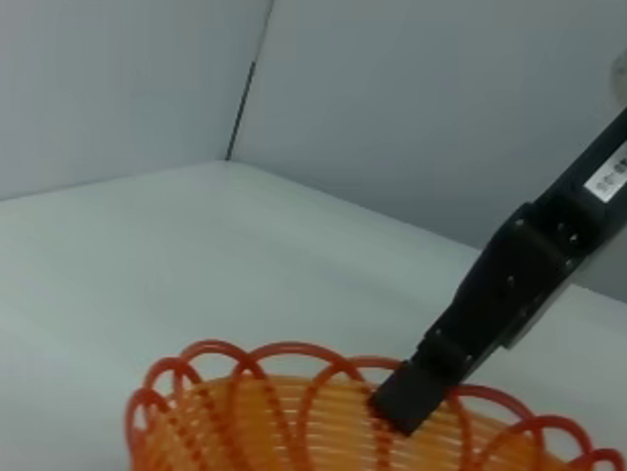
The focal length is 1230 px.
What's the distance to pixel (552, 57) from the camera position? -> around 0.84 m
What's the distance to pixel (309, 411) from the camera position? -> around 0.39 m
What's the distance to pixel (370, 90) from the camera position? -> around 0.88 m
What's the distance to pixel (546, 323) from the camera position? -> around 0.73 m
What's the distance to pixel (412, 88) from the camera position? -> around 0.87 m
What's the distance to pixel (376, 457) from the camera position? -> around 0.39 m
